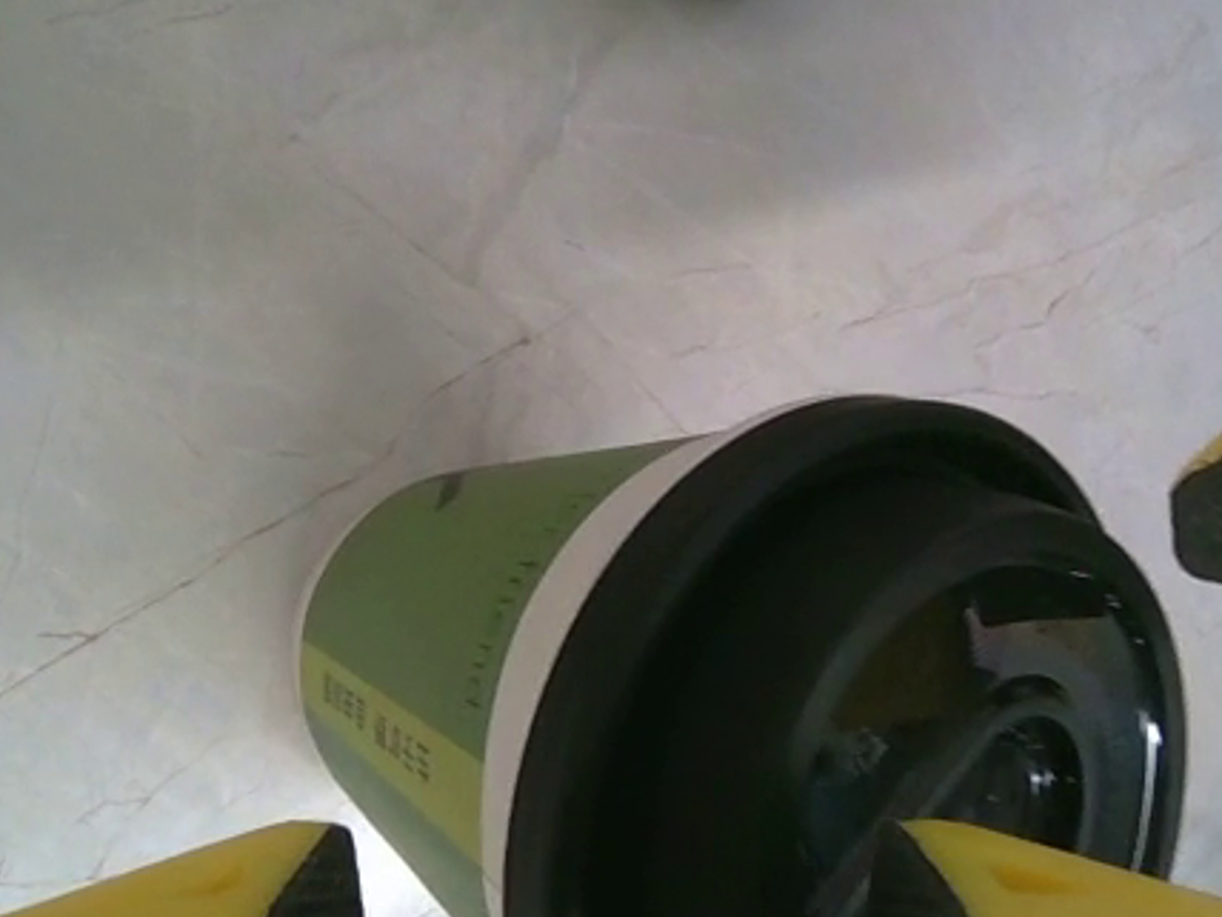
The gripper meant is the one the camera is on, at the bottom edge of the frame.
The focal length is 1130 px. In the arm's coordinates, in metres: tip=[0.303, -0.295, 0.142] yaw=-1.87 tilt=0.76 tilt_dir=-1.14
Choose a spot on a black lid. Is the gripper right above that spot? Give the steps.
Black lid: pixel (795, 712)
Where the gripper would land: (580, 862)
Offset right in the image ≈ 0.012 m
Offset up in the image ≈ 0.014 m
Image right, in the arm's axes = (cos(yaw), sin(yaw)) = (cos(-1.87), sin(-1.87)) = (-0.295, -0.956)
Image up, in the arm's axes = (-sin(yaw), cos(yaw)) = (0.956, -0.295)
Move = offset right × image right + offset up × image up = 0.012 × (-0.295, -0.956) + 0.014 × (0.956, -0.295) = (0.010, -0.016) m
New position = tip + move = (0.303, -0.295) + (0.010, -0.016) = (0.313, -0.311) m
Length of the move = √(0.010² + (-0.016)²) = 0.019 m
Lined up (within 0.02 m)? 0.019 < 0.02, so yes
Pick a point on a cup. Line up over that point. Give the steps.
Cup: pixel (426, 681)
Where the gripper would land: (580, 862)
Offset right in the image ≈ 0.005 m (measured parallel to the ground, though from here the point appears left of the landing spot)
Offset up in the image ≈ 0.010 m
Image right, in the arm's axes = (cos(yaw), sin(yaw)) = (cos(-1.87), sin(-1.87)) = (-0.295, -0.956)
Image up, in the arm's axes = (-sin(yaw), cos(yaw)) = (0.956, -0.295)
Move = offset right × image right + offset up × image up = 0.005 × (-0.295, -0.956) + 0.010 × (0.956, -0.295) = (0.008, -0.008) m
New position = tip + move = (0.303, -0.295) + (0.008, -0.008) = (0.311, -0.303) m
Length of the move = √(0.008² + (-0.008)²) = 0.011 m
Lined up before the move (within 0.02 m)? 0.011 < 0.02, so yes
